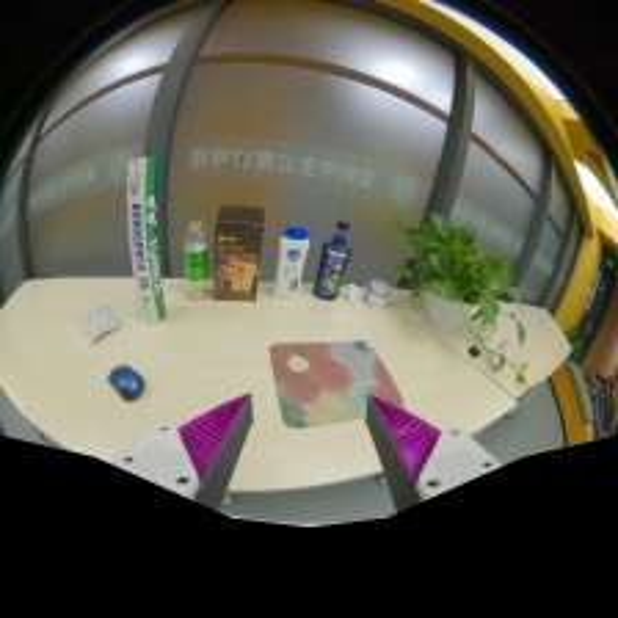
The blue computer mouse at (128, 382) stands 36 millimetres high.
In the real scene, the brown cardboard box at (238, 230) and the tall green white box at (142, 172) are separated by 272 millimetres, point to point.
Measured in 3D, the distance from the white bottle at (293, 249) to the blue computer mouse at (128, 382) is 486 millimetres.
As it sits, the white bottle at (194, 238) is 205 millimetres tall.
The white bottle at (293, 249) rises 194 millimetres from the table.
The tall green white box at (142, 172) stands 370 millimetres high.
